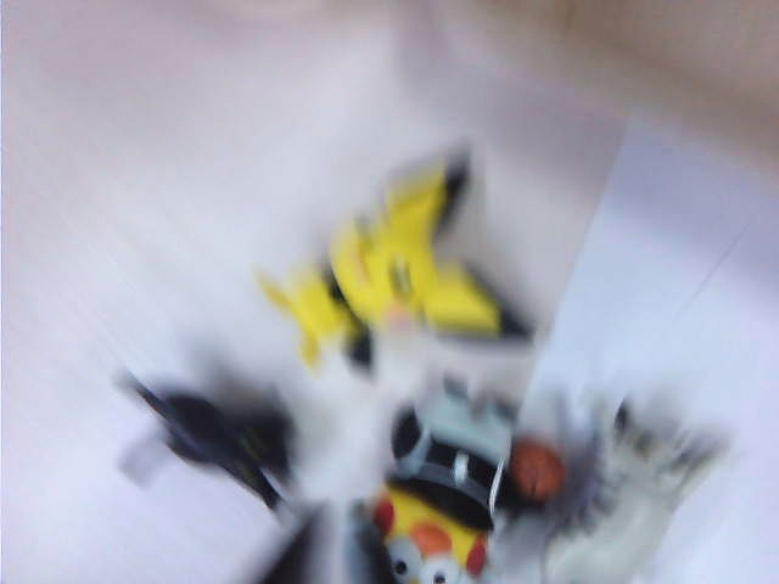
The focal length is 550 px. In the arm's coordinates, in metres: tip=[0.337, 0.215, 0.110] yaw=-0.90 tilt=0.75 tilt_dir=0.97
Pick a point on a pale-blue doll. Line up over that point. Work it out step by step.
Pale-blue doll: at (457, 481)
Spot straight below the gripper: (418, 463)
Offset right in the image ≈ 0.010 m
Offset up in the image ≈ -0.004 m
Image right, in the arm's axes = (cos(yaw), sin(yaw)) = (cos(-0.90), sin(-0.90)) = (0.622, -0.783)
Image up, in the arm's axes = (-sin(yaw), cos(yaw)) = (0.783, 0.622)
Move = offset right * image right + offset up * image up = 0.010 * (0.622, -0.783) + (-0.004) * (0.783, 0.622) = (0.003, -0.010) m
Target = tip + move = (0.337, 0.215) + (0.003, -0.010) = (0.340, 0.205) m
Length of the move = sqrt(0.003^2 + (-0.010)^2) = 0.010 m
Lined up already (within 0.02 m)? 0.010 < 0.02, so yes
